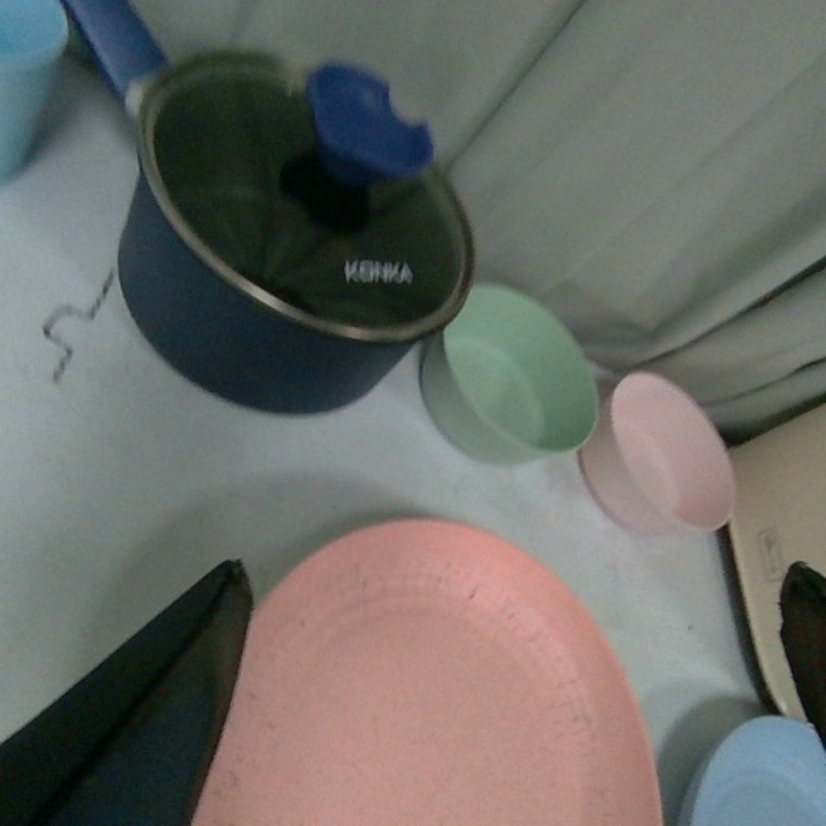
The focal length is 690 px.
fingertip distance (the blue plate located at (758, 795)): 40.1 cm.
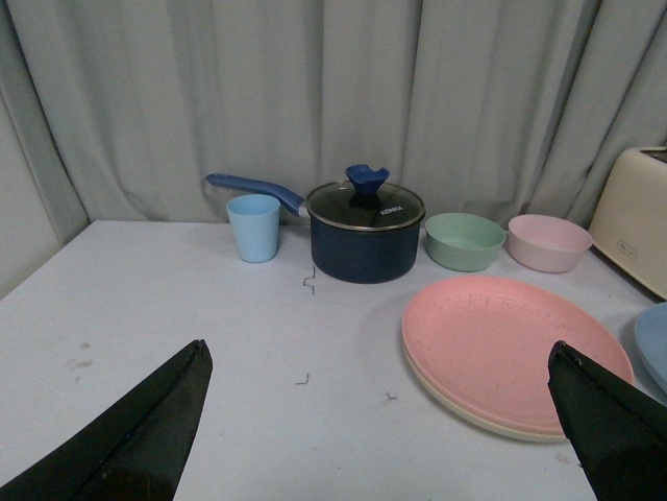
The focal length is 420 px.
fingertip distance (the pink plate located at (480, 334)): 41.7 cm.
